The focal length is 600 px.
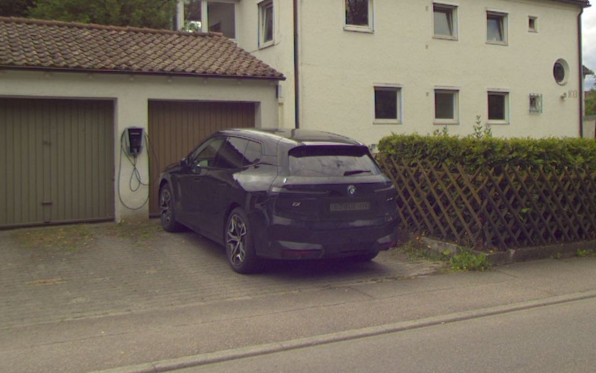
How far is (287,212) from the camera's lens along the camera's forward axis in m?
6.65

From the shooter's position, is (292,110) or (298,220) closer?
(298,220)

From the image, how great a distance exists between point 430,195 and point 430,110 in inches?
490

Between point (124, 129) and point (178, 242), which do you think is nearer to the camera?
point (178, 242)

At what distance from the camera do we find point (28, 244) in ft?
27.7

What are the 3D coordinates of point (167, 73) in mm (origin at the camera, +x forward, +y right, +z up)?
(10871, -2391, 1989)

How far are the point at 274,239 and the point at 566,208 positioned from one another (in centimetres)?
486

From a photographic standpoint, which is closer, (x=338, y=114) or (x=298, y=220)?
(x=298, y=220)

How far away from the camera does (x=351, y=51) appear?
1860 centimetres

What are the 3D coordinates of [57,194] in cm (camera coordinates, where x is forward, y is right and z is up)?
(1037, -412, -12)

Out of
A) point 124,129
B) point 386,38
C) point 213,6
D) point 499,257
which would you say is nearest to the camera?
point 499,257

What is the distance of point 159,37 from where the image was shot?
13.0 meters

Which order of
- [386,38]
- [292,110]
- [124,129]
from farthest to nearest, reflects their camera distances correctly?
[386,38] > [292,110] > [124,129]

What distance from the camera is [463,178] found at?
25.7ft

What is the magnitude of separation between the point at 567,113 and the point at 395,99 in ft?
28.7

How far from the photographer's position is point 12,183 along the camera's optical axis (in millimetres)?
10046

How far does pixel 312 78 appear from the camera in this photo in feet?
59.0

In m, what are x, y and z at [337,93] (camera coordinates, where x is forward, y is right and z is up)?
(18.45, 1.25, 2.80)

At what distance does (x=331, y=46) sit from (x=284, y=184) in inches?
489

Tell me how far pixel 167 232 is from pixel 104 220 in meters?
1.72

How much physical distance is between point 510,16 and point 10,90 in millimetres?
18234

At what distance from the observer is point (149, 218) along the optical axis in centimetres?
1035

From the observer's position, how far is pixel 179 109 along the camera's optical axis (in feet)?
37.2
